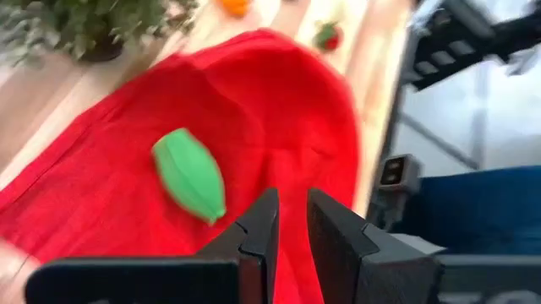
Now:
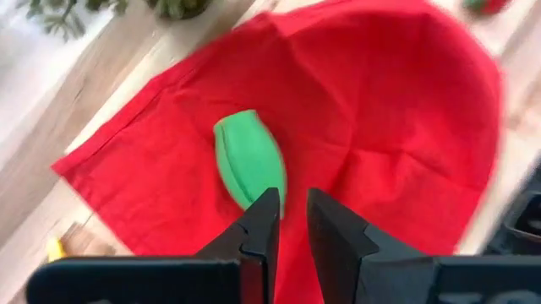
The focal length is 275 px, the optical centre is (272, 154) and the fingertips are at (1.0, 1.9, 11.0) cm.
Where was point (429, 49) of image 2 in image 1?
[303, 73]
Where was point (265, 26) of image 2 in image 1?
[180, 63]
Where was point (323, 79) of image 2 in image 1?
[235, 100]
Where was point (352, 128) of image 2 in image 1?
[263, 134]
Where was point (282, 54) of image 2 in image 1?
[199, 84]
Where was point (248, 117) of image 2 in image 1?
[183, 134]
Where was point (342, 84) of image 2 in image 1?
[250, 102]
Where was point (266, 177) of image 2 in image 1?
[210, 181]
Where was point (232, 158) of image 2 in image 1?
[179, 170]
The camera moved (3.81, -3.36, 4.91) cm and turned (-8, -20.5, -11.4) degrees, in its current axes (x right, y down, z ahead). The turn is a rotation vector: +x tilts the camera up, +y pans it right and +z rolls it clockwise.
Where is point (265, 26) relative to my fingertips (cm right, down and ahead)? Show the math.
In image 1: (180, 63)
Lens distortion: small
Corrected for the turn = (180, 63) rotated by (8, 20.5, 11.4) degrees = (303, 16)
Parallax in x = 303 - 265 = 38 px
Pixels from centre = 303 - 272 = 31 px
Depth = (focal length * move right - pixels from centre * move ahead) / parallax = (275 * 3.81 - 31 * 4.91) / 38 = (1047.75 - 152.21) / 38 = 895.54 / 38 = 23.6 cm
Right of the camera = (x - centre x) * depth / focal length = (265 - 272) * 23.6 / 275 = -0.6 cm
Down from the camera = (y - centre y) * depth / focal length = (26 - 154) * 23.6 / 275 = -11.0 cm
From the fingertips = (right, down, depth) - fingertips = (-0.6, -11.0, 23.6) - (1.0, 1.9, 11.0) = (-1.6, -12.9, 12.6) cm
Would the fingertips close on that exact spot? no
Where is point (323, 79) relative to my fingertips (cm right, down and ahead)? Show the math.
In image 1: (235, 100)
Lens distortion: small
Corrected for the turn = (235, 100) rotated by (8, 20.5, 11.4) degrees = (351, 60)
Parallax in x = 351 - 323 = 28 px
Pixels from centre = 351 - 272 = 79 px
Depth = (focal length * move right - pixels from centre * move ahead) / parallax = (275 * 3.81 - 79 * 4.91) / 28 = (1047.75 - 387.89) / 28 = 659.86 / 28 = 23.6 cm
Right of the camera = (x - centre x) * depth / focal length = (323 - 272) * 23.6 / 275 = 4.4 cm
Down from the camera = (y - centre y) * depth / focal length = (79 - 154) * 23.6 / 275 = -6.4 cm
From the fingertips = (right, down, depth) - fingertips = (4.4, -6.4, 23.6) - (1.0, 1.9, 11.0) = (3.4, -8.3, 12.6) cm
Would the fingertips close on that exact spot? no
